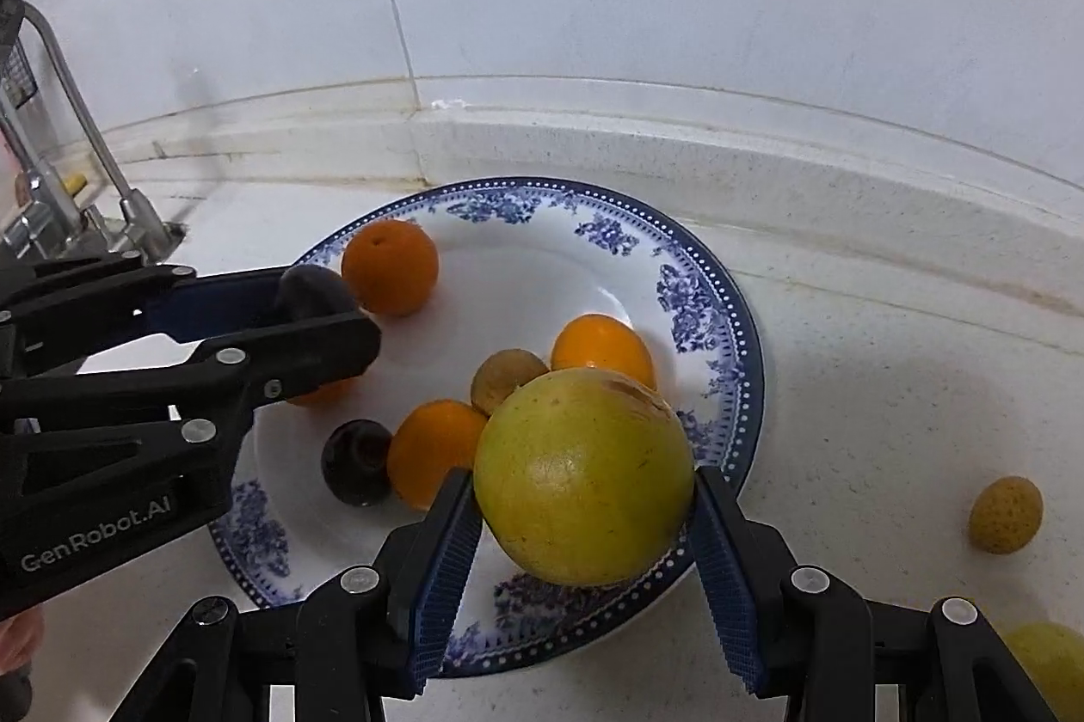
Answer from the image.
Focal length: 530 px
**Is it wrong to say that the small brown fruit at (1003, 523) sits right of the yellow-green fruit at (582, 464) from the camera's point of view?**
no

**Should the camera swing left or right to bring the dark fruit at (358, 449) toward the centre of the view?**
left

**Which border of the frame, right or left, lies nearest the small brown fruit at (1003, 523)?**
right

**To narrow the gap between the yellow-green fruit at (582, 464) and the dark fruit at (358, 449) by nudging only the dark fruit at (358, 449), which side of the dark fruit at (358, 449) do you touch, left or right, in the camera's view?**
left

